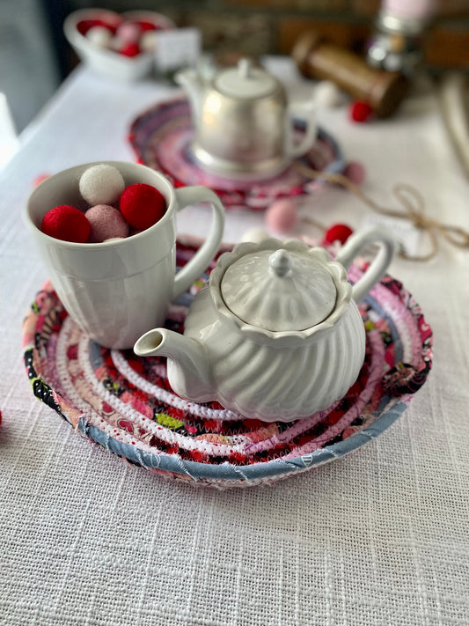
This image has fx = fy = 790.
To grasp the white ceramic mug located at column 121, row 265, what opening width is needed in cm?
12 centimetres.
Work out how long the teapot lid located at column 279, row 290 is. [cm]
7 centimetres.
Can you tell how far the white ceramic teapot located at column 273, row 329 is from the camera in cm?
46 centimetres.
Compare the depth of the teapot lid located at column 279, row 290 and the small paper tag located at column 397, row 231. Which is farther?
The small paper tag.
